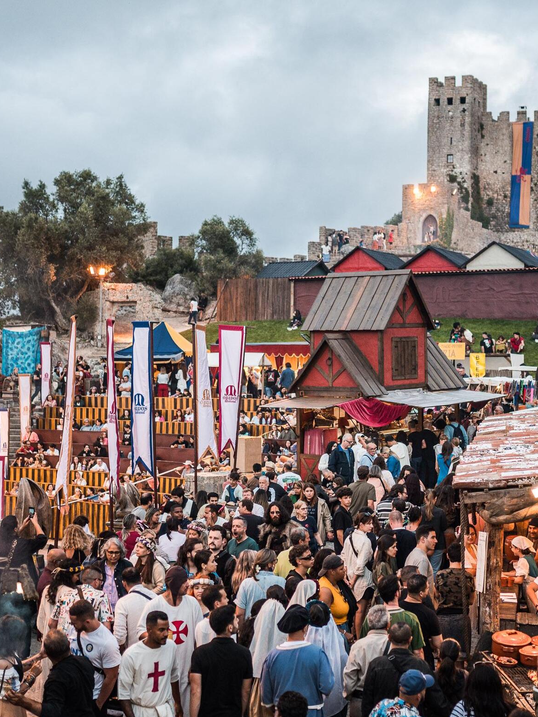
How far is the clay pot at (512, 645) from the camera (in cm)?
825.8
